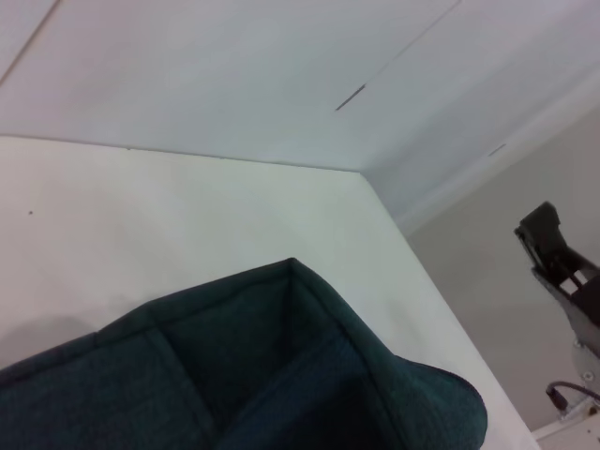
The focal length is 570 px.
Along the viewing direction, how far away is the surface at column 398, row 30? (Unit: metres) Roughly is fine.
I'd estimate 0.56 metres.
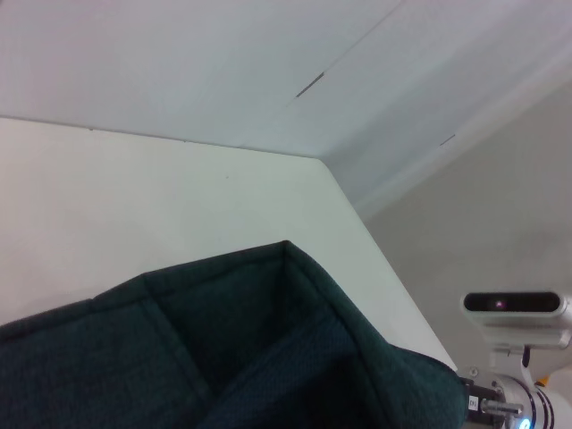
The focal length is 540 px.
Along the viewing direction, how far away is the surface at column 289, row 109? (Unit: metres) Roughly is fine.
I'd estimate 0.66 metres.
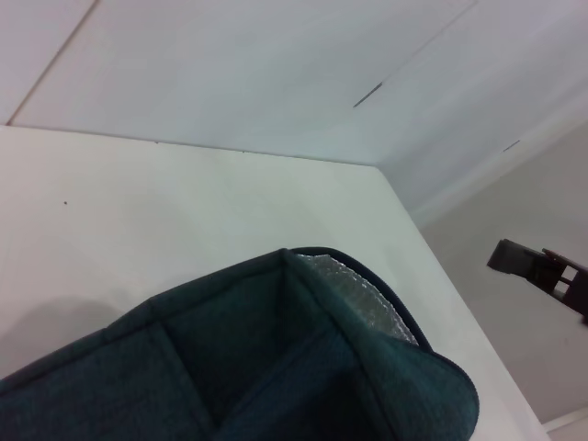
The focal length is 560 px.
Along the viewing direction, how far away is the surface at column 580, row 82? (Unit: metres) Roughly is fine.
I'd estimate 1.01 metres.
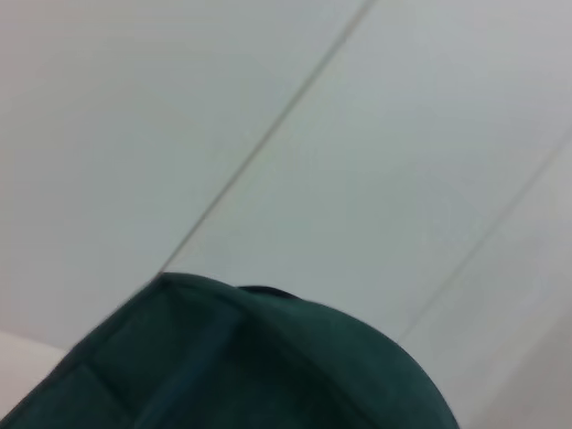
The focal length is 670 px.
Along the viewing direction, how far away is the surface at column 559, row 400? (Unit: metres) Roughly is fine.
I'd estimate 1.19 metres.
